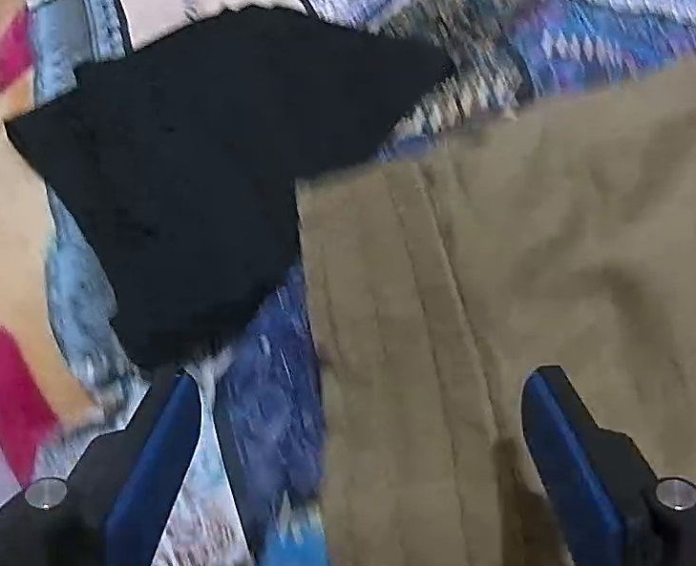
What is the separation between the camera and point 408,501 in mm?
154

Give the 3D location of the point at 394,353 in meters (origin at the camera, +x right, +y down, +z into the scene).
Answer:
(0.015, 0.023, 0.186)

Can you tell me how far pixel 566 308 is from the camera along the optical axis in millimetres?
179

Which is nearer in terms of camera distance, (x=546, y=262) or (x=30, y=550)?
(x=30, y=550)

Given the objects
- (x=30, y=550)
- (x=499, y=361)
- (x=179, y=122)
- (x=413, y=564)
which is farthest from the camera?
(x=179, y=122)

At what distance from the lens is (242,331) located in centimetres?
31.0

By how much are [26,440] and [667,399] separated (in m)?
0.295

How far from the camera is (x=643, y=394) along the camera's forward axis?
0.154 metres

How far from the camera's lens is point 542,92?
281 mm

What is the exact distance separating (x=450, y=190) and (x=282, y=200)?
0.455 feet

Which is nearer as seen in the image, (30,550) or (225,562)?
(30,550)

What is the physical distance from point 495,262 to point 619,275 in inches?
1.77

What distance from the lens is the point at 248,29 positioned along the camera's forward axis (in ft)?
1.450

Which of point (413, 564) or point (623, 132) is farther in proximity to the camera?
point (623, 132)

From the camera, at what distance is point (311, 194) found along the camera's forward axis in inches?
9.08

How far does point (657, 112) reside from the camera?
232 mm

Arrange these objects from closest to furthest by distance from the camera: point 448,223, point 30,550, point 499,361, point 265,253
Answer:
point 30,550, point 499,361, point 448,223, point 265,253

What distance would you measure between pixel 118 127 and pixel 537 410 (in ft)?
1.189

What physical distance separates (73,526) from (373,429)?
11.1 centimetres

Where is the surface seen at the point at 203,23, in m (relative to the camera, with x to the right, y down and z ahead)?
(-0.124, -0.217, 0.452)

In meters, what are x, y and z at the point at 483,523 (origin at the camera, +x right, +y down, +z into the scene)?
(0.035, 0.064, 0.143)

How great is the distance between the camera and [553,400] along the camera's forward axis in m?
0.101

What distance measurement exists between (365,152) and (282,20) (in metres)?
0.192
